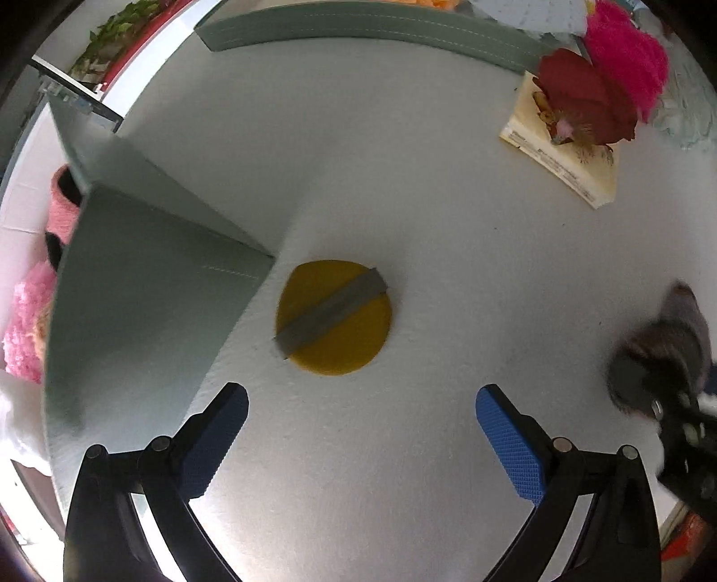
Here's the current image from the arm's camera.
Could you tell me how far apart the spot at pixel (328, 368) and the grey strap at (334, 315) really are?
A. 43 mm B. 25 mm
B
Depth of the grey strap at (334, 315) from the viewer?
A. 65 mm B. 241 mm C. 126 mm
C
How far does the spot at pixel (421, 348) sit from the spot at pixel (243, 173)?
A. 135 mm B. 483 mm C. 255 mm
A
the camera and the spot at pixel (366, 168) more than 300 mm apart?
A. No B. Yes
A
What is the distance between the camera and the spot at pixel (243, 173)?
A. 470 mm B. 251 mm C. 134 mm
C
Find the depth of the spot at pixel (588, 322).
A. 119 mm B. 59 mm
A
